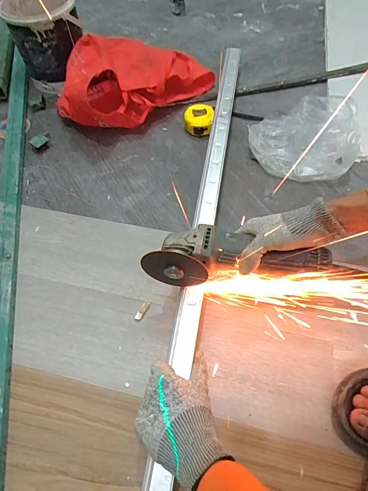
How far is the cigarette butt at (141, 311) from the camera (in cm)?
56.7
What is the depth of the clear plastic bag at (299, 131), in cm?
72.3
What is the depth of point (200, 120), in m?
0.764
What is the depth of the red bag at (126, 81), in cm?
82.3
